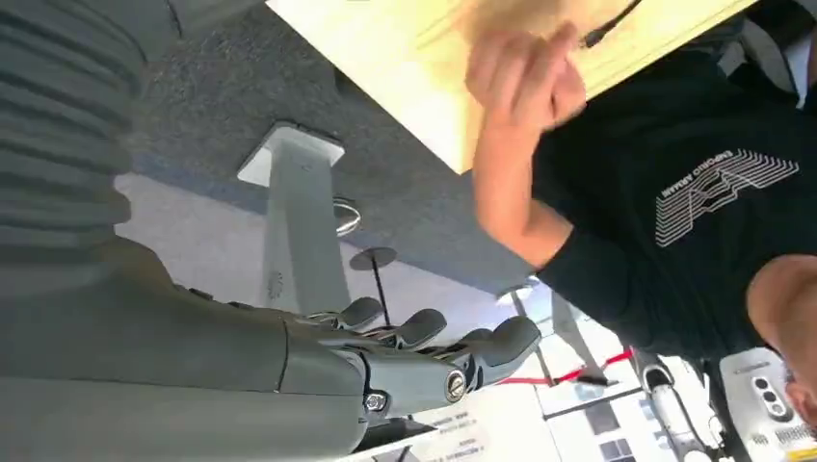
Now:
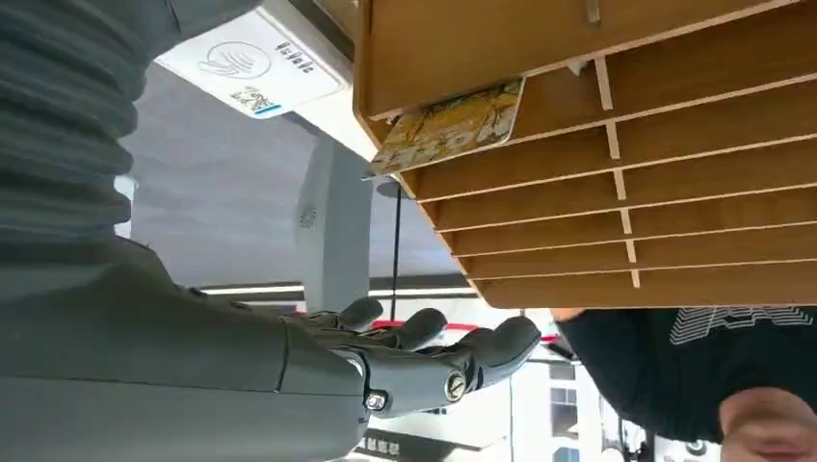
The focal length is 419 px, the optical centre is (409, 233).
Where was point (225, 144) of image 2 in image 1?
[181, 257]
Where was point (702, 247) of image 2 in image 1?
out of view
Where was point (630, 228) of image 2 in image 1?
out of view
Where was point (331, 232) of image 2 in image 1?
[304, 290]
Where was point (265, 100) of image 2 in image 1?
out of view
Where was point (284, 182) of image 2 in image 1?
[253, 285]
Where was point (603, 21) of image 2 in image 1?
out of view
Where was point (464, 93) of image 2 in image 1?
out of view
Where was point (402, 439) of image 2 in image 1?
out of view
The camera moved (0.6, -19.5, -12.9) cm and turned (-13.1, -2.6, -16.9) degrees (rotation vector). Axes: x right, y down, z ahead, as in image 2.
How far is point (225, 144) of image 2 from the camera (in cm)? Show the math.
In image 1: (181, 257)
Lens distortion: small
Corrected for the turn = (181, 257) rotated by (13.1, 2.6, 16.9) degrees = (215, 97)
Parallax in y = 97 - 144 = -47 px
Pixels from centre = 97 - 233 = -136 px
Depth = (focal length * move down - pixels from centre * move ahead) / parallax = (419 * (-19.5) - (-136) * (-12.9)) / (-47) = (-8170.5 - 1754.4) / (-47) = -9924.9 / (-47) = 211.2 cm
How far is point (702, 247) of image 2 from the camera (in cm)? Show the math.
In image 1: out of view, so can't triangulate
Depth: about 20.7 cm
